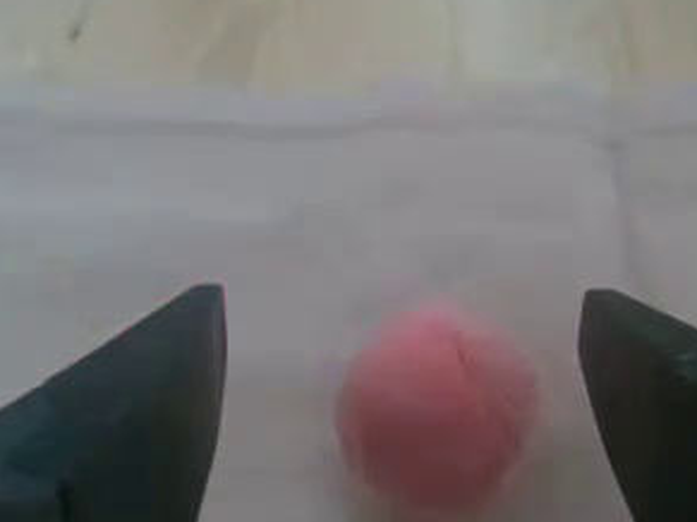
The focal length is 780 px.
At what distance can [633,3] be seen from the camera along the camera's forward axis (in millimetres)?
192

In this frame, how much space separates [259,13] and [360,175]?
0.060 m

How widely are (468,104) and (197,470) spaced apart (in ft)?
0.365

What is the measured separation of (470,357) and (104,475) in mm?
65

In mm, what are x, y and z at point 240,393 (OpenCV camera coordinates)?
(-19, 23, 141)

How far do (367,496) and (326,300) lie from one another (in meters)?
0.040

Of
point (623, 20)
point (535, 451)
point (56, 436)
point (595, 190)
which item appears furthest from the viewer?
point (623, 20)

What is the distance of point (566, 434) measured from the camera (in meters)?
0.134

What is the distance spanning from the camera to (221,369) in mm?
98

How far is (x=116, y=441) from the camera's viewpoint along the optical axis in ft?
0.215

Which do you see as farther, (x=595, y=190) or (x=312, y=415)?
(x=595, y=190)

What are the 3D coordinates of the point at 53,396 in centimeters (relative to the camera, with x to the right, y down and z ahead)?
(-2.7, 1.2, 7.2)

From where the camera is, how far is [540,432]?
0.440 feet

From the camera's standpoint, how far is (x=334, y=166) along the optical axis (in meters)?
0.167

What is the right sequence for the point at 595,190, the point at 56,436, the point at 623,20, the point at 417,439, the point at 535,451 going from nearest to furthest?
the point at 56,436
the point at 417,439
the point at 535,451
the point at 595,190
the point at 623,20

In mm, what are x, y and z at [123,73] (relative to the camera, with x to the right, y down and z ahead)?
(-55, -46, 185)

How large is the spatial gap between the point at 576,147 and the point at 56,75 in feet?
0.403

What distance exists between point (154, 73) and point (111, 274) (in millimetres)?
55

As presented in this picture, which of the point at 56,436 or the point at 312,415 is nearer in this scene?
the point at 56,436

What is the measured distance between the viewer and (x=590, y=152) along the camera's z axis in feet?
0.534

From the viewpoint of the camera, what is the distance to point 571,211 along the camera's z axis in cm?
15.7

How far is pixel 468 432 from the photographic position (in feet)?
0.365

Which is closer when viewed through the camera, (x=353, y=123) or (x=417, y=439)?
(x=417, y=439)
